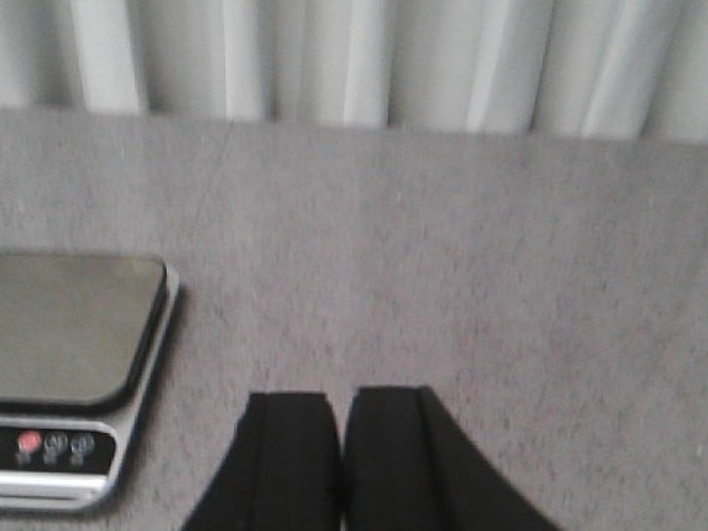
Distance between the scale at (x=22, y=367) and the spot at pixel (x=201, y=37) please
(Unit: meters) roughly 0.448 metres
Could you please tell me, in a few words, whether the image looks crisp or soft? Rather soft and slightly blurry
If you measured from the camera, would the scale at (x=22, y=367) or the spot at pixel (x=328, y=483) be closer? the spot at pixel (x=328, y=483)
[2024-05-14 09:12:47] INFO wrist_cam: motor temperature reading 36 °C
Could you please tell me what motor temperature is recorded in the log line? 36 °C
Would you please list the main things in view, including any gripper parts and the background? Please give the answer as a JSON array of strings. ["scale", "tabletop", "white curtain-like backdrop", "black gripper fingers"]
Please tell me the depth of the spot at pixel (x=201, y=37) as seen from the camera. (Unit: meters) roughly 0.751 metres
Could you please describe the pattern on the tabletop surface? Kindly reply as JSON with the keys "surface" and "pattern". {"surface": "tabletop", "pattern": "speckled"}
Looking at this photo, what's the depth of the spot at pixel (x=148, y=508)? (Unit: meters) roughly 0.393 metres
